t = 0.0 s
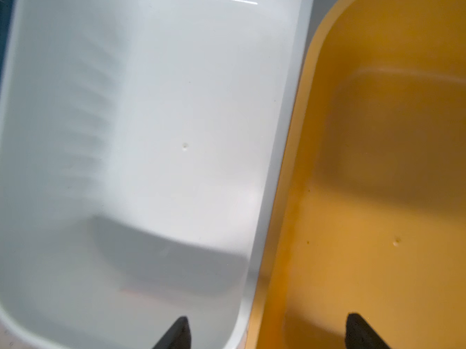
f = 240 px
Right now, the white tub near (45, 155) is 17.4 centimeters from the gripper tips.
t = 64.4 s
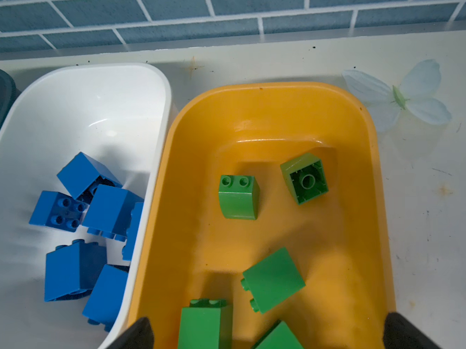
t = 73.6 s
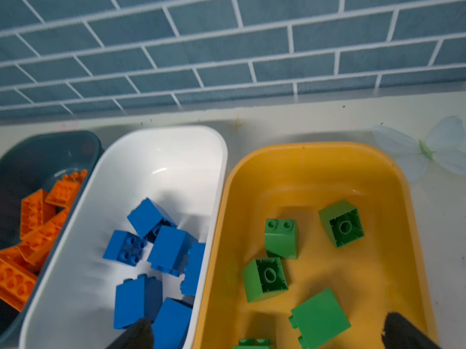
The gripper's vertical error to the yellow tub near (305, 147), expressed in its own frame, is 1.8 centimeters up.
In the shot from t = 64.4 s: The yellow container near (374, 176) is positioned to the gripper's right.
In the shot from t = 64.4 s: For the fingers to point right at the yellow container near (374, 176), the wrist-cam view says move up.
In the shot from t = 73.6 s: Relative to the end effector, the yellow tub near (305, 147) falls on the right.
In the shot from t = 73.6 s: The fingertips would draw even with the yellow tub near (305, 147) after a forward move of 16.9 centimeters.
